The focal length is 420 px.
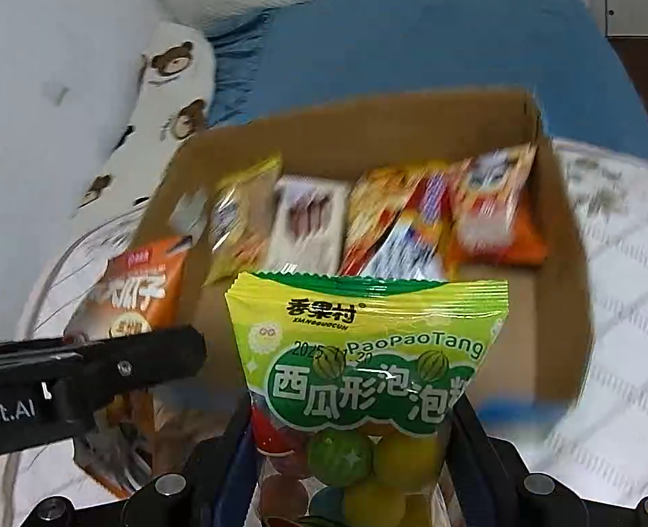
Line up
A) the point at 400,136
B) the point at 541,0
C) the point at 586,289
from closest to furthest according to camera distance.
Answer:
the point at 586,289 → the point at 400,136 → the point at 541,0

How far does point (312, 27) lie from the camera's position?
4.518 ft

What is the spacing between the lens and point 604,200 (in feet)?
1.148

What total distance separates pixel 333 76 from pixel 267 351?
49.87 inches

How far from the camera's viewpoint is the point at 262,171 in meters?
0.450

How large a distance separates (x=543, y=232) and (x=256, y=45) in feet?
4.957

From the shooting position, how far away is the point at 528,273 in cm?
33.7

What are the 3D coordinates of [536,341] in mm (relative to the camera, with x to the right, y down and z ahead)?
(169, 61, 301)

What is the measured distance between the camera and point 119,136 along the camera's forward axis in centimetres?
139.8

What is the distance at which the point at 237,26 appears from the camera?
1.572m

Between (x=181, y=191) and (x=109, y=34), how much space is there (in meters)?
1.378

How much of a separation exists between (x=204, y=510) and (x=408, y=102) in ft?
1.197

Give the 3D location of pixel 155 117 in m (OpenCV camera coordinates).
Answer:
(-0.613, -0.530, 1.371)

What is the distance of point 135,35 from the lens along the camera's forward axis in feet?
4.666

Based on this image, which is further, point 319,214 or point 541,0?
point 541,0

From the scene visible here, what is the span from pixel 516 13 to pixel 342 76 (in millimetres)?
584

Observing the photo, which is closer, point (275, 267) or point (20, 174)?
point (275, 267)

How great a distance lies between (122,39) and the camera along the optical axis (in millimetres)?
1365

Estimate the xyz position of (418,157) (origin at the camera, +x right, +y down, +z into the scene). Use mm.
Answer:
(94, -108, 410)

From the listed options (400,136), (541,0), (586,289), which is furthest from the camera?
(541,0)

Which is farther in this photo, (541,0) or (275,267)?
(541,0)

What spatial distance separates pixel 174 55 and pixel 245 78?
312mm

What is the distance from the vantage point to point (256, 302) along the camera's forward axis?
0.291ft
